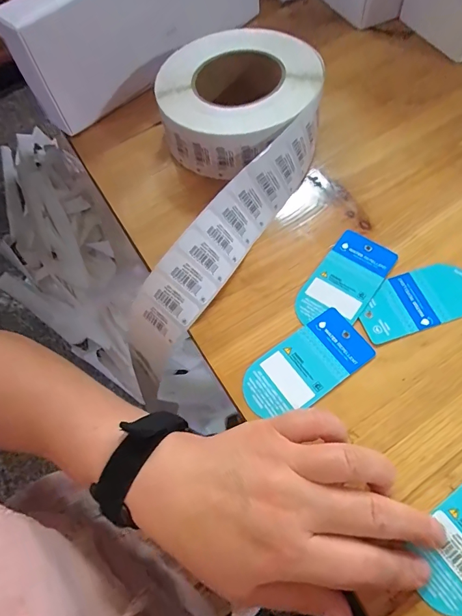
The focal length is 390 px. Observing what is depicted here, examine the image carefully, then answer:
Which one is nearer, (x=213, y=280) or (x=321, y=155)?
(x=213, y=280)

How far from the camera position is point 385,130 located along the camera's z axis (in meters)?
0.380

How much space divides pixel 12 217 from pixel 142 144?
1.128 metres

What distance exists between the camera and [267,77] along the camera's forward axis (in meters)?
0.381

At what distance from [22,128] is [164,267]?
1781 mm

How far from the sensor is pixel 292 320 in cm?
29.2

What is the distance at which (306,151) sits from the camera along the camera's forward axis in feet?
1.117

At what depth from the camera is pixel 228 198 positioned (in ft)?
1.021

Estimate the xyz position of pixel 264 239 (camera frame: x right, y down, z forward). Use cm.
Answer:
(2.8, -5.7, 32.7)

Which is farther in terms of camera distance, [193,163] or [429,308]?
[193,163]

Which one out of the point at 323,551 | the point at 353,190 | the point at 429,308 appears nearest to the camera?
the point at 323,551

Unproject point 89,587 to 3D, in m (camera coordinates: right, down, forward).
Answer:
(-0.092, 0.182, 0.256)

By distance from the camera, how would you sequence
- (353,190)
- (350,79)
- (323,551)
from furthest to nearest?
(350,79), (353,190), (323,551)

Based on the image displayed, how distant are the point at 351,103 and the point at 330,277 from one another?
0.211 metres

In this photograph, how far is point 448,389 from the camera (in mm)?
263

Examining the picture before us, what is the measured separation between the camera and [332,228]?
32.2 cm

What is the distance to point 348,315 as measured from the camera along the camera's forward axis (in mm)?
290

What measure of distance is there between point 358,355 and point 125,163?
0.306 metres

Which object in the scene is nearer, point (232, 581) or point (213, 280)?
point (232, 581)

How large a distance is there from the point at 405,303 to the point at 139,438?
0.212 m

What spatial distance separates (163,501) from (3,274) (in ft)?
4.109

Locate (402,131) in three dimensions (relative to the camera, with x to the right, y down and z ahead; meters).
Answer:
(0.165, -0.170, 0.378)

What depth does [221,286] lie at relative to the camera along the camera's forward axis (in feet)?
0.999
